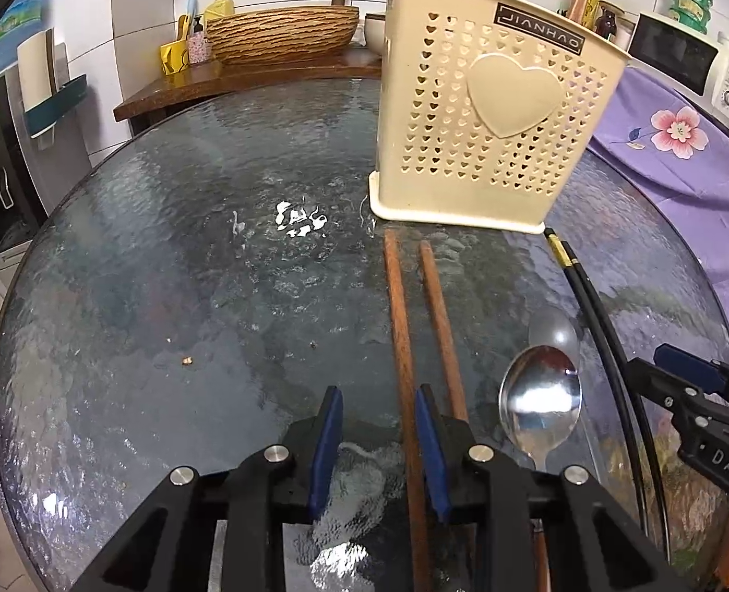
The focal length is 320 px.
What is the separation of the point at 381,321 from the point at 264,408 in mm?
70

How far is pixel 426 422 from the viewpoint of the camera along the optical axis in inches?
3.74

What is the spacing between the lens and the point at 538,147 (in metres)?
0.16

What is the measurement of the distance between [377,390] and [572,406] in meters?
0.09

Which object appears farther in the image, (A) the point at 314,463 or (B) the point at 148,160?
(B) the point at 148,160

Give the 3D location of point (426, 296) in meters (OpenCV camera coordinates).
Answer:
(0.033, 0.000, 0.171)

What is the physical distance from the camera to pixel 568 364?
12.3 centimetres

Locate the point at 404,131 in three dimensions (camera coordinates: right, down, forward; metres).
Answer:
(0.021, -0.091, 0.158)

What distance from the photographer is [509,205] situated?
19.9cm

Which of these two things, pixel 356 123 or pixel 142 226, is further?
pixel 356 123

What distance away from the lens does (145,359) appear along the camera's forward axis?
135 mm

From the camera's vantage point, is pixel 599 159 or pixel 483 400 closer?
pixel 483 400

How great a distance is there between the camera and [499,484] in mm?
61

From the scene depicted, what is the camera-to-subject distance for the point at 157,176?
0.807ft

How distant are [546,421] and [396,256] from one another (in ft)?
0.39

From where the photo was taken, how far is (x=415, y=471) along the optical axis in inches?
4.48

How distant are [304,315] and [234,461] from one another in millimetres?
78

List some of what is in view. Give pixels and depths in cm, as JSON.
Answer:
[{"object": "spoon", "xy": [541, 403], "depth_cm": 11.1}]
